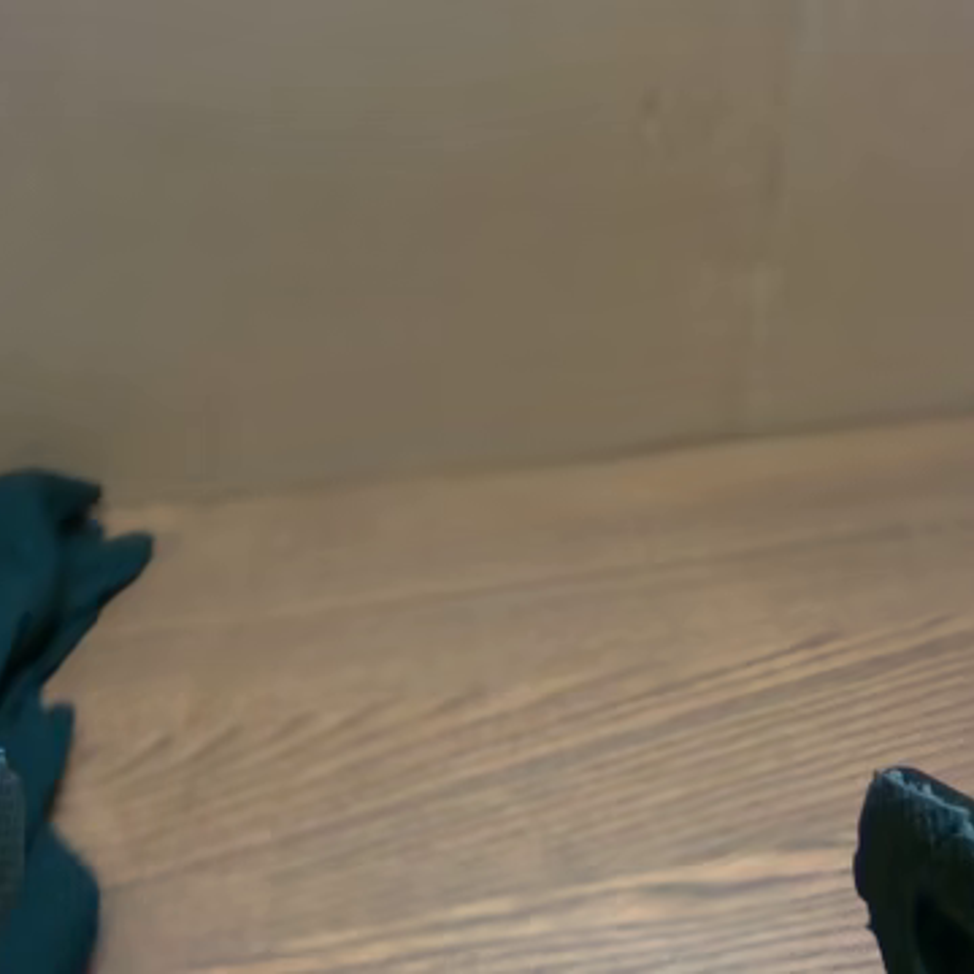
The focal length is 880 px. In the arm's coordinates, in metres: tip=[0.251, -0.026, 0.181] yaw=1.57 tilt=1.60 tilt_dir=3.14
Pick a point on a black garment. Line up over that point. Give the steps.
Black garment: pixel (39, 572)
Going straight down, the gripper lands: below the image
Gap right in the image ≈ -0.213 m
Gap up in the image ≈ 0.322 m
Image right, in the arm's axes = (cos(yaw), sin(yaw)) = (cos(1.57), sin(1.57)) = (0.001, 1.000)
Image up, in the arm's axes = (-sin(yaw), cos(yaw)) = (-1.000, 0.001)
Move = gap right × image right + gap up × image up = -0.213 × (0.001, 1.000) + 0.322 × (-1.000, 0.001) = (-0.322, -0.213) m
Goal = tip + move = (0.251, -0.026) + (-0.322, -0.213) = (-0.071, -0.239) m
Length of the move = √((-0.322)² + (-0.213)²) = 0.386 m
Lined up already (within 0.02 m)? 0.386 ≥ 0.02, so no
